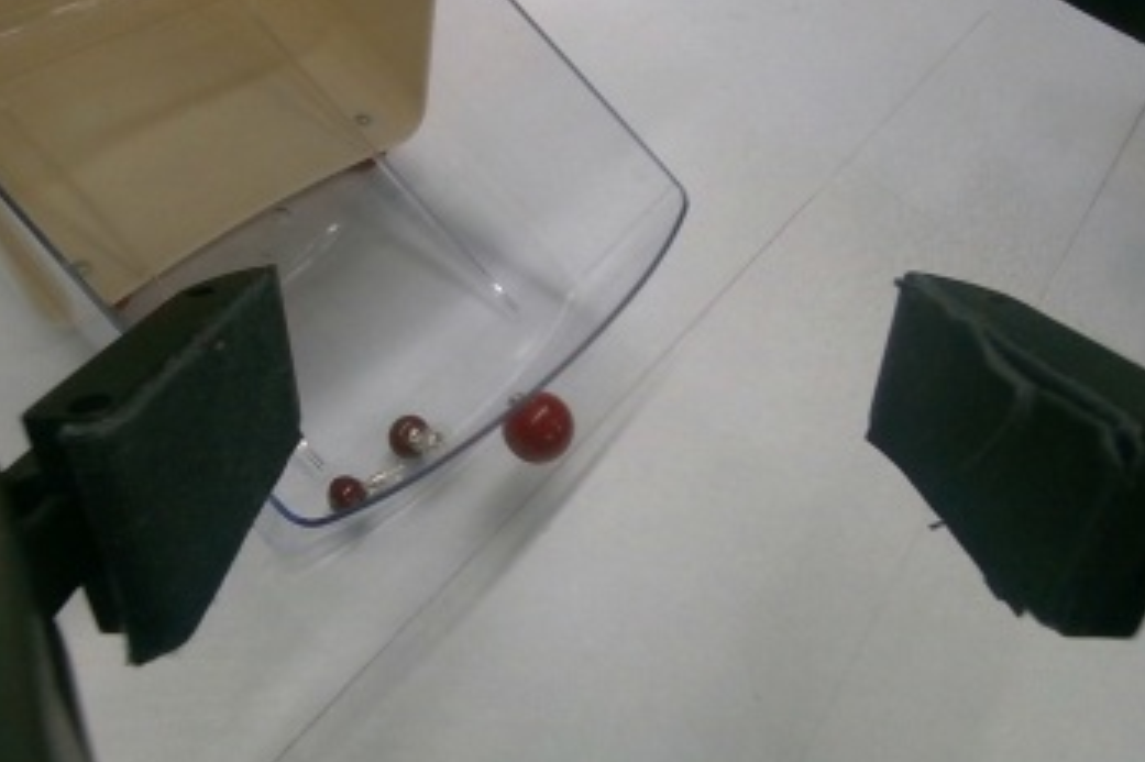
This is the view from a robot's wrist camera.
For the small dark red bead located at (539, 427), is its width over 3 cm? Answer yes or no.
Answer: no
Give the depth of the small dark red bead located at (539, 427) relative to the camera.
Answer: 16.7 cm
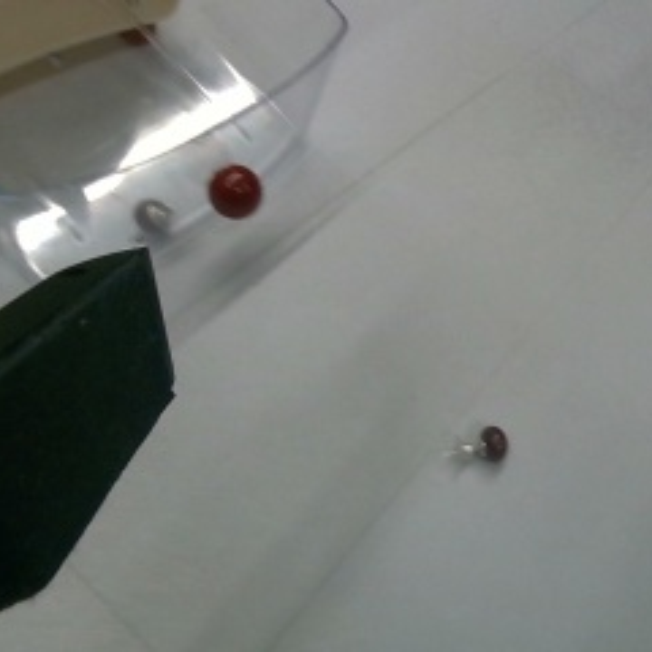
Give the depth of the small dark red bead located at (237, 183) relative to the camera.
Answer: 18.3 cm
